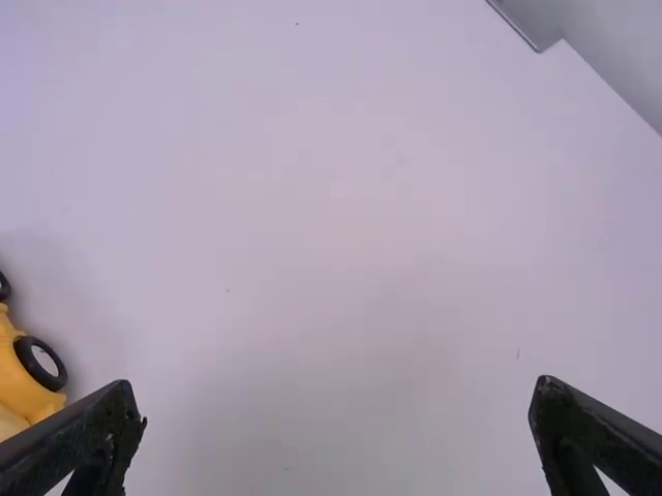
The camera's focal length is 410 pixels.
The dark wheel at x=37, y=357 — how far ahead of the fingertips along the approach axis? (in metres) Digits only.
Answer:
0.061
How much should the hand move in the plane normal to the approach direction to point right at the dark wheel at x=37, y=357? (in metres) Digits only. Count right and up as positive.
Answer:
[-0.124, -0.039]
